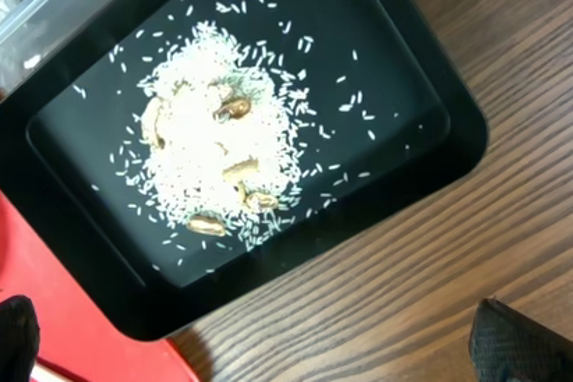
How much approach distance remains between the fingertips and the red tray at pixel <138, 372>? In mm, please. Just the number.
189
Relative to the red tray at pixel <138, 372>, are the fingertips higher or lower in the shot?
higher
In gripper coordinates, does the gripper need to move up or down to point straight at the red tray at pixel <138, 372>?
down
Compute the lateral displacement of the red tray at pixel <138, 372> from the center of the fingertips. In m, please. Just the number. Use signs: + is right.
-0.096
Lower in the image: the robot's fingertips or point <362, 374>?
point <362, 374>
